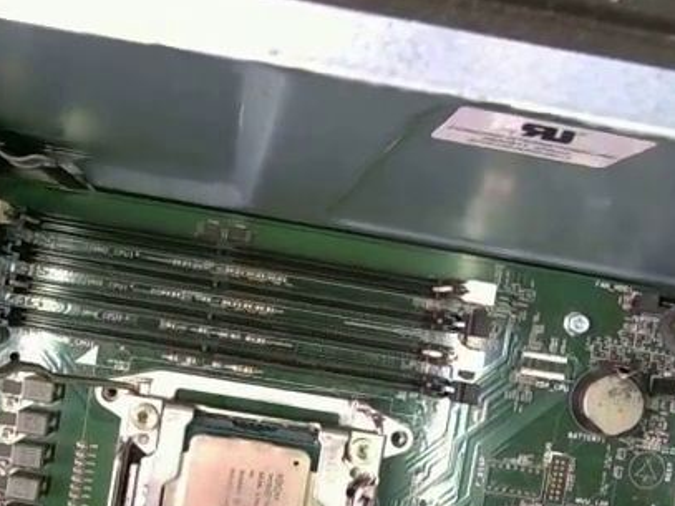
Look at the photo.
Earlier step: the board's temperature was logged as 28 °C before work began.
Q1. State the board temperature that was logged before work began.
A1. The logged board temperature was 28 °C.

Q2. width check, the coin battery at (611, 398) vs 40 mm: is it wider
Write 1 for yes and 0 for no.
A2. 0

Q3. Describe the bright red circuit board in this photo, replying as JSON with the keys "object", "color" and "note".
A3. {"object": "circuit board", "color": "green", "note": "The circuit board is green, not bright red."}

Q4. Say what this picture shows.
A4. It shows the inside of a computer, with a green motherboard carrying a processor, memory slots and a round coin battery beside a gray metal panel.

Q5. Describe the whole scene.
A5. A green motherboard fills the lower part of the view, with a row of long dark memory slots above a processor held in a metal frame. A round silver coin battery sits toward the right side of the board. Across the top is a gray metal panel with a pale label on it.

